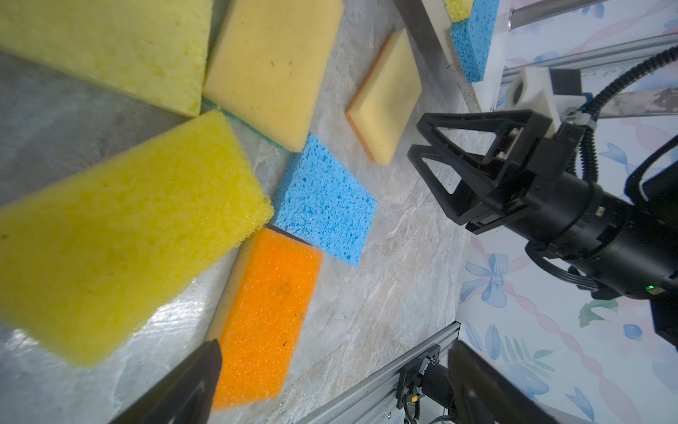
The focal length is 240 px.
Q: How far forward along the tool axis does the bright yellow sponge at pixel (457, 16) sit relative to the gripper's fingertips?
A: 21.1 cm
Q: As the gripper's camera sees it, which way, up or down, to aim at the bright yellow sponge at pixel (457, 16)?
A: Up
Q: What depth does the camera see the orange sponge at pixel (257, 321) at?
A: 16.8 cm
Q: What's the sideways correction so the jaws line up with the orange sponge at pixel (257, 321)?
A: Left 5.2 cm
